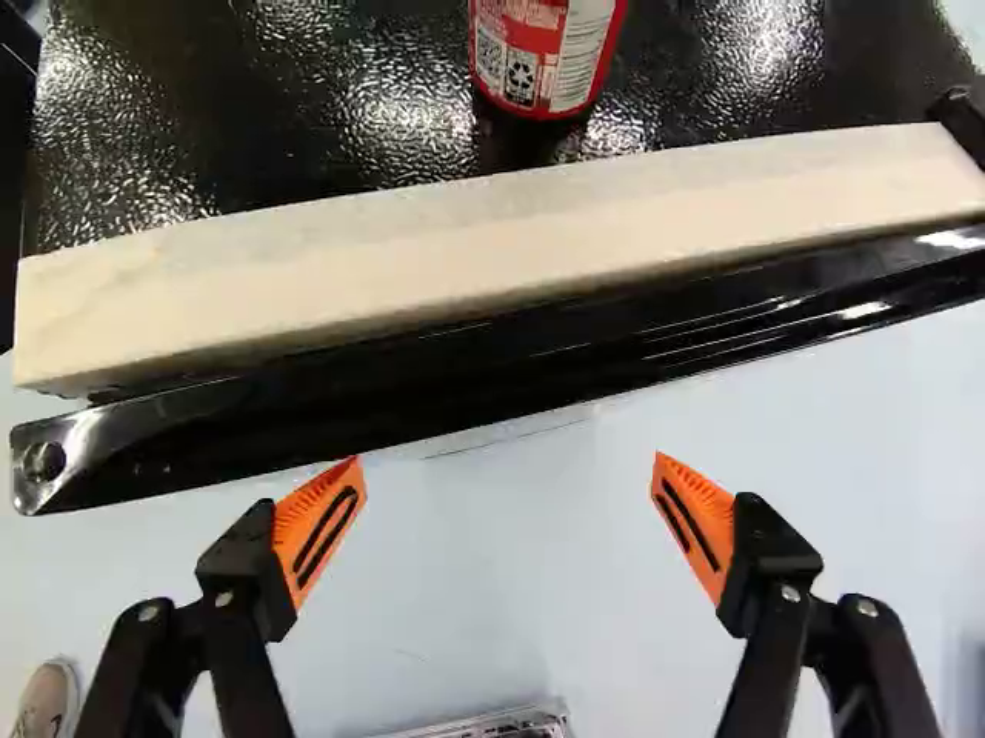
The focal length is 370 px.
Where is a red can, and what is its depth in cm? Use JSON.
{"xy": [548, 54], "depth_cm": 12.6}
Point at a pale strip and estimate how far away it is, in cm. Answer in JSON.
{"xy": [508, 240], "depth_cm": 14.3}
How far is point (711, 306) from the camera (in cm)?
15.2
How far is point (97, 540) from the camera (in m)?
0.825
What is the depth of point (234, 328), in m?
0.130
